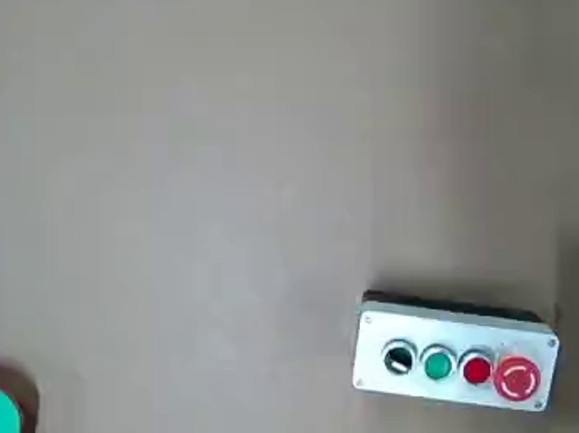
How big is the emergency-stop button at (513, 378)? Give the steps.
Physical span: about 3.8 cm
Opposite edges: (494, 378), (539, 378)
Apparent span = 539 - 494 = 45 px
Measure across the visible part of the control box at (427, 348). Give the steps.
Physical span: about 17.0 cm
Opposite edges: (357, 339), (555, 365)
Apparent span = sqrt((555 - 357)^2 + (365 - 339)^2) = 200 px
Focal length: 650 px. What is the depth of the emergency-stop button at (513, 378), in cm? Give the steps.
Depth = focal length * physical span / apparent span = 650 * 3.8 / 45 = 54.9 cm
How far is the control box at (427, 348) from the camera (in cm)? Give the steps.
Depth = focal length * physical span / apparent span = 650 * 17.0 / 200 = 55.2 cm
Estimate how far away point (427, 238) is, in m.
0.602
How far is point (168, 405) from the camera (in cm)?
63.9
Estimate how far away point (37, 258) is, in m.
0.608
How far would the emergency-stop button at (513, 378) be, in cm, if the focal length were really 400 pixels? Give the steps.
Depth = focal length * physical span / apparent span = 400 * 3.8 / 45 = 33.8 cm
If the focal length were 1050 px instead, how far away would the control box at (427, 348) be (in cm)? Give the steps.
Depth = focal length * physical span / apparent span = 1050 * 17.0 / 200 = 89.2 cm
